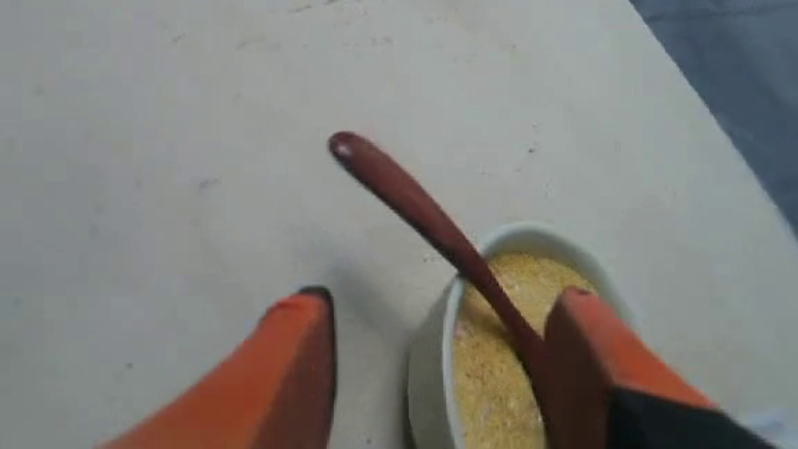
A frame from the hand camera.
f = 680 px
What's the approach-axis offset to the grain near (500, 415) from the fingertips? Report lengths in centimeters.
Around 10 centimeters to go.
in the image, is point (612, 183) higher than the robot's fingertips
Yes.
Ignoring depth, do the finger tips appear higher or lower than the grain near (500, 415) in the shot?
In the shot, the finger tips appear higher than the grain near (500, 415).
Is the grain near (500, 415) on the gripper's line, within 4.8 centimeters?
No
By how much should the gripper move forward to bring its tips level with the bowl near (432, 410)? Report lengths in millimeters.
Looks like 90 millimeters.
